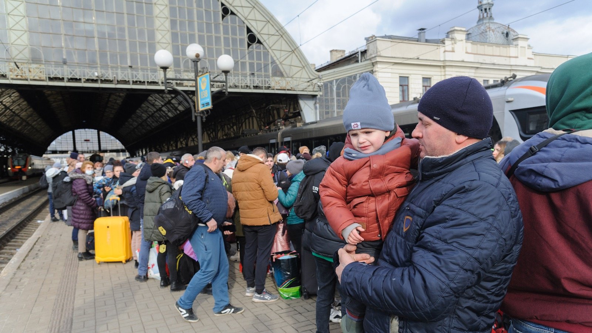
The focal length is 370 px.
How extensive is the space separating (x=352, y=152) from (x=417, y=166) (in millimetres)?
388

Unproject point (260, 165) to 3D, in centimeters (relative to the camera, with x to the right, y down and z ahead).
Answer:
(-49, -1, 505)

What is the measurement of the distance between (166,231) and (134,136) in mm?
65800

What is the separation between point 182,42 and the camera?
2375 centimetres

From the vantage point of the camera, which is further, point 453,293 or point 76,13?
point 76,13

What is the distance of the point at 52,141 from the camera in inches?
2945

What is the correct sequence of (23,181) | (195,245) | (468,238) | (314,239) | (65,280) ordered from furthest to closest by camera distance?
(23,181)
(65,280)
(195,245)
(314,239)
(468,238)

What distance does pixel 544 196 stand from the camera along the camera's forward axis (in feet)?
4.83

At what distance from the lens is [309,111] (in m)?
23.6

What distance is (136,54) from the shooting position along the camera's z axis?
22734 mm

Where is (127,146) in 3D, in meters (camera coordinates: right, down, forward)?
(-36.13, -4.32, 78.81)

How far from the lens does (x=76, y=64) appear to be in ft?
69.5

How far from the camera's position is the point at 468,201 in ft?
4.62

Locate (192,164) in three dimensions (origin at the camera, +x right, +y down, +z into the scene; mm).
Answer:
(-1817, -36, 6484)

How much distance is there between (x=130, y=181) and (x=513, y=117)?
9.19 metres

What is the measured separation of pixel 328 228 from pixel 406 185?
4.80 ft

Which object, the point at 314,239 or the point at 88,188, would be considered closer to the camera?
the point at 314,239

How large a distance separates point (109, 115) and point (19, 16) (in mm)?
34334

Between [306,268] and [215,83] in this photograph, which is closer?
[306,268]

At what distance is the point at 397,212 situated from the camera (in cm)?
190

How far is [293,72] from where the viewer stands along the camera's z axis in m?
24.0

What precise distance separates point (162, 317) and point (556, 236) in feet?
15.3

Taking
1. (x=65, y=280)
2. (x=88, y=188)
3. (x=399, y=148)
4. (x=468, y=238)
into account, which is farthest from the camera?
(x=88, y=188)
